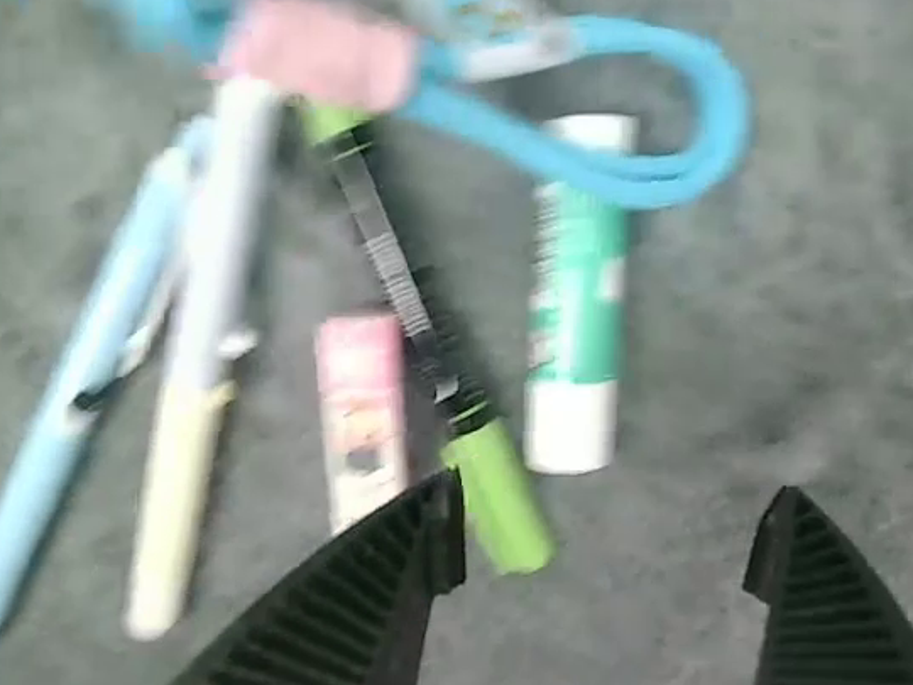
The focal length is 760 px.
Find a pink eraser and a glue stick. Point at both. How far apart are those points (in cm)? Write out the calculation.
Pink eraser: at (333, 54), depth ≈ 13.9 cm
Glue stick: at (577, 300), depth ≈ 17.6 cm
Difference across the image ≈ 6.2 cm
Depth difference = 17.6 - 13.9 = 3.7 cm
Distance = √(difference across the image² + depth difference²) = √(6.2² + 3.7²) = 7.2 cm
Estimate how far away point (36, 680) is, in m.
0.198
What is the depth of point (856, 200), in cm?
19.7
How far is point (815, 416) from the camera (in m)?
0.207
